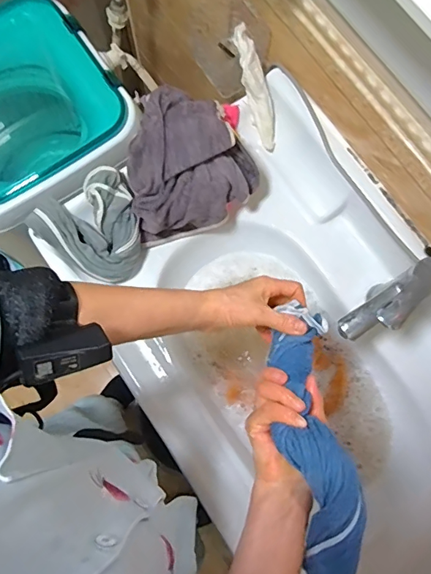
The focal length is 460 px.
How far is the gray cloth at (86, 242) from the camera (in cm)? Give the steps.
Endpoints: (83, 183), (139, 272)
Real size ≈ 15.8 cm
Apparent size = √((139 − 83)² + (272 − 183)²) = 105 px
Distance from the camera = focal length × real size / apparent size = 460 × 15.8 / 105 = 69.2 cm
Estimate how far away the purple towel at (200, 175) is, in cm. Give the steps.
Endpoints: (168, 86), (168, 240)
Real size ≈ 23.5 cm
Apparent size = 240 − 86 = 154 px
Distance from the camera = focal length × real size / apparent size = 460 × 23.5 / 154 = 70.2 cm
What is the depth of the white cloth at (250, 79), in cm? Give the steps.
Endpoints: (238, 24), (273, 150)
Real size ≈ 21.1 cm
Apparent size = √((273 − 238)² + (150 − 24)²) = 131 px
Distance from the camera = focal length × real size / apparent size = 460 × 21.1 / 131 = 74.1 cm
